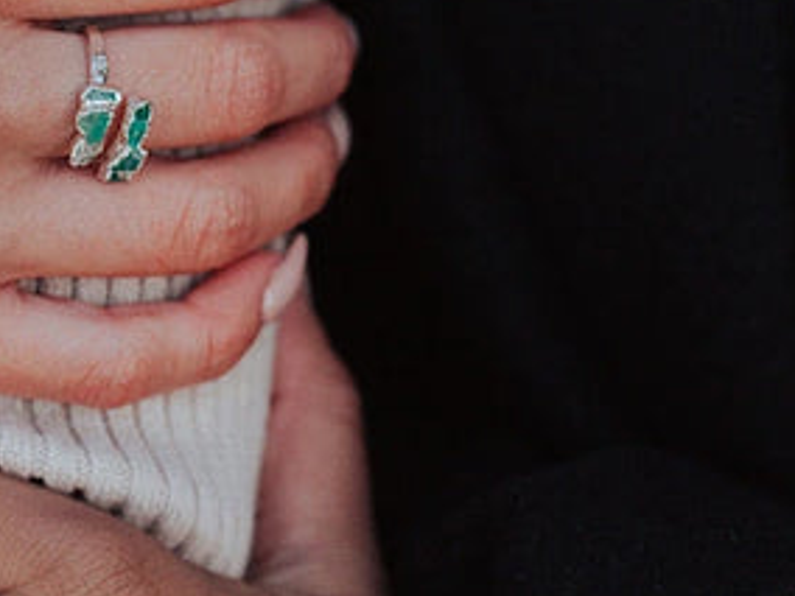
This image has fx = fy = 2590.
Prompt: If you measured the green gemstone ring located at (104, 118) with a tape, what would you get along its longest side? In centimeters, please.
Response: approximately 2.5 centimetres

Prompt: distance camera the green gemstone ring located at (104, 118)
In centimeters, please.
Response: approximately 39.9 centimetres

